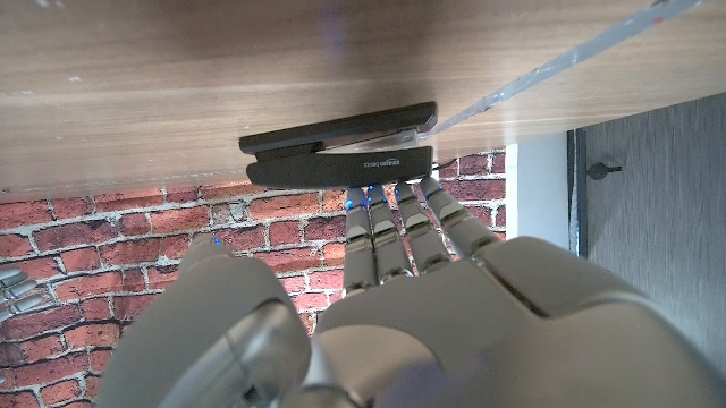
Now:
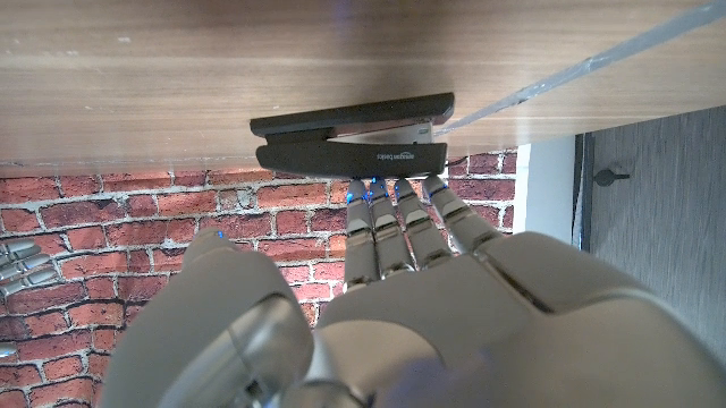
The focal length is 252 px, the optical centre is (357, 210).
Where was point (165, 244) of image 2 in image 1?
[159, 261]
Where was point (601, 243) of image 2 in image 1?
[599, 235]
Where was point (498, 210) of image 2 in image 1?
[490, 209]
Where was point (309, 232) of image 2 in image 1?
[303, 242]
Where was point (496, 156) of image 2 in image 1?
[485, 157]
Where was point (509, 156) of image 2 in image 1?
[498, 156]
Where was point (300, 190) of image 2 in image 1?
[292, 201]
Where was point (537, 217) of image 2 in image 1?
[529, 214]
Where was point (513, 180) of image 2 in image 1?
[503, 180]
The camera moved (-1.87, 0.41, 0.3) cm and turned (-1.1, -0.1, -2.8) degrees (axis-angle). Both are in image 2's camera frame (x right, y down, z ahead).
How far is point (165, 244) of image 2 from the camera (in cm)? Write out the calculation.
Same point in image 1: (159, 261)
Lens distortion: small
Without the rotation = (159, 261) rotated by (1.1, 0.1, 2.8) degrees = (158, 246)
Parallax in x = 158 - 165 = -7 px, too small to triangulate
Depth by eye ≈ 68.8 cm
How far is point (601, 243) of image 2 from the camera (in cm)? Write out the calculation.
Same point in image 1: (599, 235)
Lens distortion: small
Without the rotation = (599, 235) rotated by (1.1, 0.1, 2.8) degrees = (598, 242)
Parallax in x = 598 - 601 = -3 px, too small to triangulate
Depth by eye ≈ 149.0 cm
